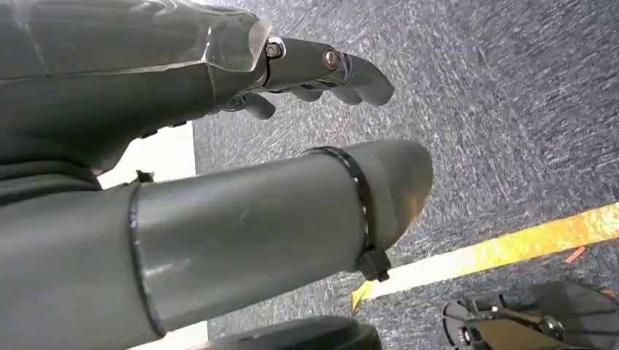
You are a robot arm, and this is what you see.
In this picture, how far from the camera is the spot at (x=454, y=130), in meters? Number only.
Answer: 0.623
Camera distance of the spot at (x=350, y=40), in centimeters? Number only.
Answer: 85.2
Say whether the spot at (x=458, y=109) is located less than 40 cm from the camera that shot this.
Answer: No
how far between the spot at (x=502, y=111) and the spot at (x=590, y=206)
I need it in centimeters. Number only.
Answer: 20.4
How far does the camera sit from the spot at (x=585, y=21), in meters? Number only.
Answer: 0.504
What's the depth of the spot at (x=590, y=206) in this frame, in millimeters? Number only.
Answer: 466
